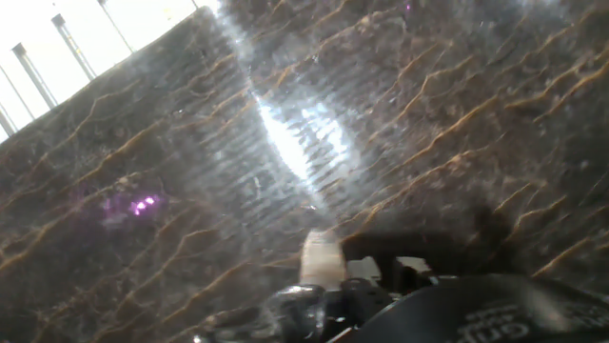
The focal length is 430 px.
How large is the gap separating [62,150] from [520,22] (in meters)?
0.424

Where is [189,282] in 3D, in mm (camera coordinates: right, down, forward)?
(-108, 96, 385)

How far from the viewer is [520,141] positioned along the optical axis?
38.2 cm

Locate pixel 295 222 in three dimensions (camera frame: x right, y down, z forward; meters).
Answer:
(-0.014, 0.043, 0.384)

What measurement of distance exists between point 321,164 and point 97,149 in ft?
0.659

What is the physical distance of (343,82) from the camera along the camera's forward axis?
0.386 metres

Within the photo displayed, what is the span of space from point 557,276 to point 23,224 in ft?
1.563

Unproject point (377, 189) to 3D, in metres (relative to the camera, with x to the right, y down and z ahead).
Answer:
(0.059, 0.013, 0.384)

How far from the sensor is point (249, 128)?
15.20 inches

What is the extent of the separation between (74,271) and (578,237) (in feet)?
1.465

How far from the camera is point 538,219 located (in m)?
0.381

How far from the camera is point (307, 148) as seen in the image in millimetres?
385

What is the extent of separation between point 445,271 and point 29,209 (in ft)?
1.234

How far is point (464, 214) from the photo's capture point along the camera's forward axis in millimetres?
382

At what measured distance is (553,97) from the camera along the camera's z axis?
382 mm

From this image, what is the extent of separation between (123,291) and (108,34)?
231mm

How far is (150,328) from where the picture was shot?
385 mm

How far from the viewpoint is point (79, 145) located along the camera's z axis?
1.275 ft
